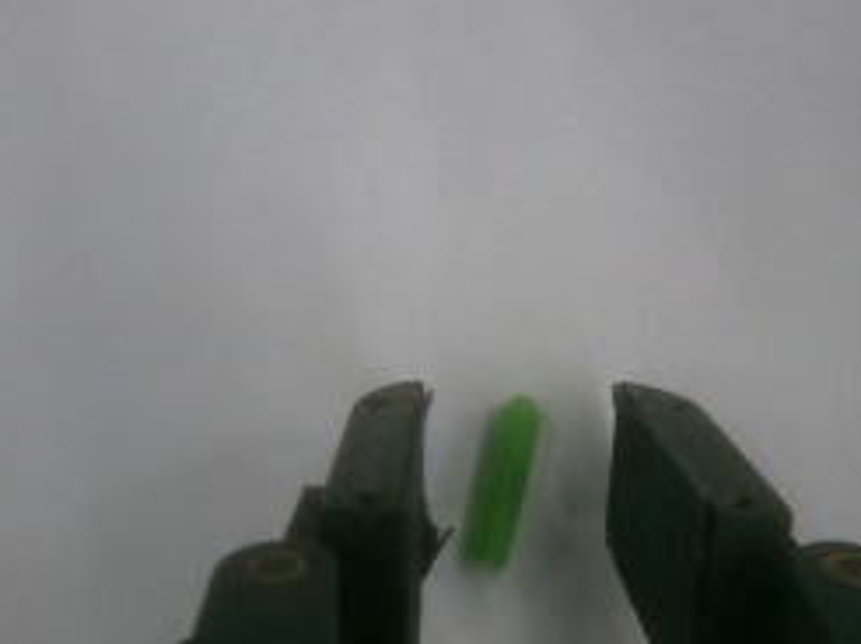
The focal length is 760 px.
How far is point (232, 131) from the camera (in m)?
0.123
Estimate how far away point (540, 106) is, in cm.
12.2
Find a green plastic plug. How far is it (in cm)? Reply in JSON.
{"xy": [502, 484], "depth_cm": 11.6}
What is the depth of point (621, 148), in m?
0.121
